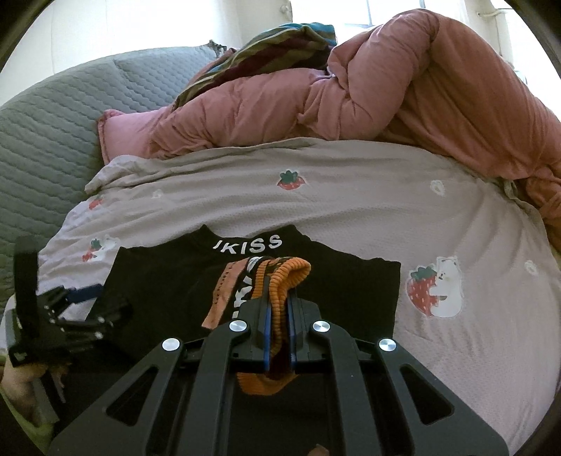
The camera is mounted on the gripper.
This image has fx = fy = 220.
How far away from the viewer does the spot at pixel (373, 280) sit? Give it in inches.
roughly 8.2 in
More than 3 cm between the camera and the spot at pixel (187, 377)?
yes
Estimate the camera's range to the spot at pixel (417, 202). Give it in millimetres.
roughly 299 mm
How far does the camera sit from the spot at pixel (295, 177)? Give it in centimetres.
roughly 39.4 cm
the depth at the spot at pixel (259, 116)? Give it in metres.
roughly 0.437 m
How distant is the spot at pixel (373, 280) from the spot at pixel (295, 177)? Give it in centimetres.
roughly 25.0 cm
